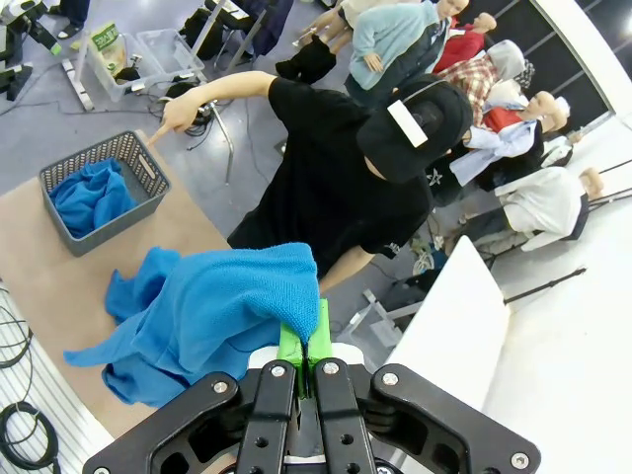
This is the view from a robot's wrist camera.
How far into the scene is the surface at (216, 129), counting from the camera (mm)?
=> 2334 millimeters
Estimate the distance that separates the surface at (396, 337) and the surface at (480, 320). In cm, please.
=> 80 centimeters
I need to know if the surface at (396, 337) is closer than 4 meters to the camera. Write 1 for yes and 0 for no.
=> 1
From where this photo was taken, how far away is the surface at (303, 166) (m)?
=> 0.96 meters
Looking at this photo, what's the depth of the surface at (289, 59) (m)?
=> 3.25 meters
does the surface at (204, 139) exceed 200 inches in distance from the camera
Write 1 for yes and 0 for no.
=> 0
